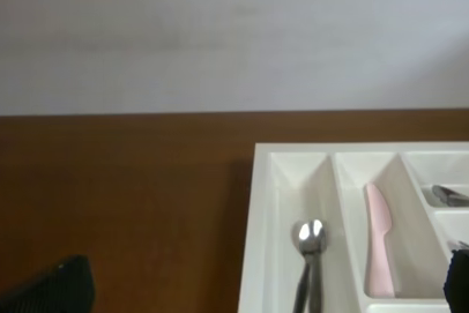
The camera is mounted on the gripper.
### How much should the claw move across and up or down to aim at the spoon handle seen at x=303, y=284? Answer in a sentence.
In the wrist camera view, aligning the jaws with the spoon handle seen at x=303, y=284 takes a move of 2.9 cm right and 20.2 cm down.

### How much should the claw move across and up or down to aim at the pink knife? Answer in a sentence.
In the wrist camera view, aligning the jaws with the pink knife takes a move of 9.7 cm right and 19.5 cm down.

### left/right distance from the fingertips to the tray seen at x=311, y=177
Answer in a sentence.
The lateral move that lines the hand up with the tray is 4.7 cm right.

